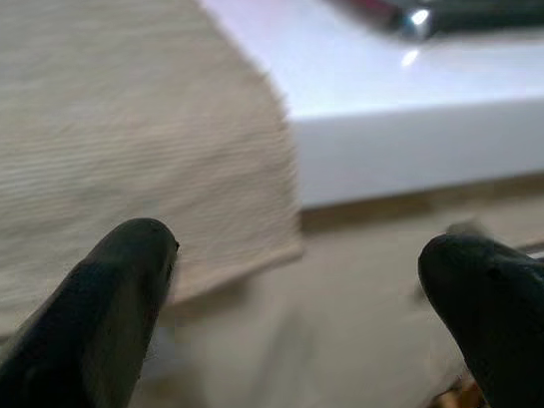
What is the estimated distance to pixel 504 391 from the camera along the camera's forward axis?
7.3 cm

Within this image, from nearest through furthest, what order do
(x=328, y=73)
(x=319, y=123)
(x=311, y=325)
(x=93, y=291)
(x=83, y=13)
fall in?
(x=93, y=291), (x=319, y=123), (x=328, y=73), (x=83, y=13), (x=311, y=325)

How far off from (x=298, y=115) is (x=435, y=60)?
75 mm

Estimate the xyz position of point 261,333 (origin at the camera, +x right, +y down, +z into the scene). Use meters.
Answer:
(-0.006, 0.068, 0.211)

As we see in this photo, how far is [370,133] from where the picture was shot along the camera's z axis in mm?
124

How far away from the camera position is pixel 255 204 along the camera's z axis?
111 millimetres

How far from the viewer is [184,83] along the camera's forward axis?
116 mm

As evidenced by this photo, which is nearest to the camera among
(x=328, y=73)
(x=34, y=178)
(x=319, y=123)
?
(x=34, y=178)

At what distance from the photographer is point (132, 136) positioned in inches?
3.82

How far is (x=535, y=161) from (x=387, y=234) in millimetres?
68

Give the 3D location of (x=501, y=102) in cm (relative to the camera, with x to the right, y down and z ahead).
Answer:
(7.9, -3.5, 14.0)

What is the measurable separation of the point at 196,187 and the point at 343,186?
5.4cm

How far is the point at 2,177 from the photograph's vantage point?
0.284 ft

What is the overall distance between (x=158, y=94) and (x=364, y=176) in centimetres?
7.0

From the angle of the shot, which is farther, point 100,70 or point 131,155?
point 100,70

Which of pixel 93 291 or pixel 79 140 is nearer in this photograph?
pixel 93 291

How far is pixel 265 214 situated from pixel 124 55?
7.0 cm

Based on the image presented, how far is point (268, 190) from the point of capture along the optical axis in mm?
110

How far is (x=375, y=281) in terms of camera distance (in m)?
0.220

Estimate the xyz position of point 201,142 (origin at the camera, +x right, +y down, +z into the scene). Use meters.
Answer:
(-0.018, -0.015, 0.101)

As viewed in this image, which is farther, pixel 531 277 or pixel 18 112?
pixel 18 112

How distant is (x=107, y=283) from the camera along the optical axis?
0.068 metres

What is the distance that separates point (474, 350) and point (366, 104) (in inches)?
2.85
